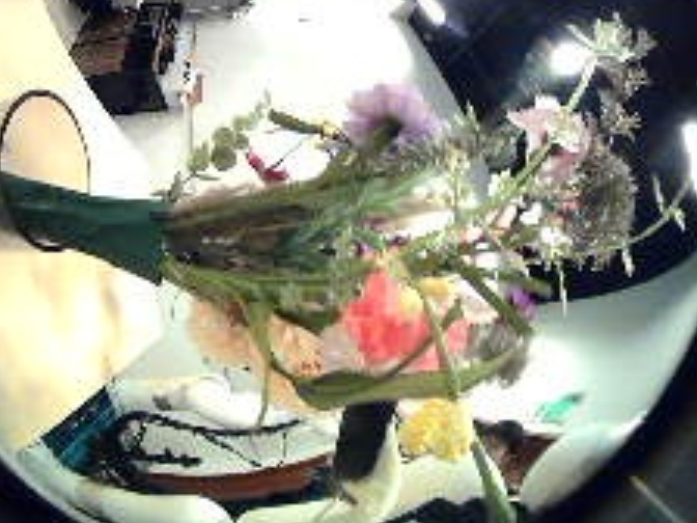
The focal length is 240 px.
How far is it from pixel (126, 104) over to pixel (294, 63) in feet? Digits only.
4.7
How far is it from pixel (284, 23) over to pixel (191, 110) in feet? Digits only.
4.7
How far is it from pixel (250, 91) over to pixel (322, 42) in feet? Digits only.
3.4
